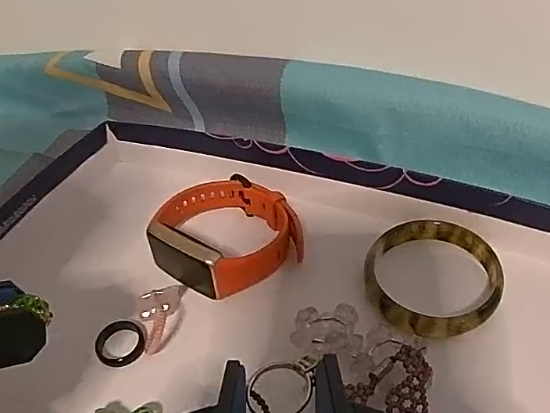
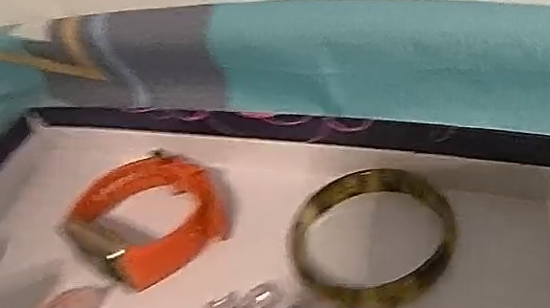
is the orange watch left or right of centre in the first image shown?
left
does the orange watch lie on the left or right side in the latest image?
left
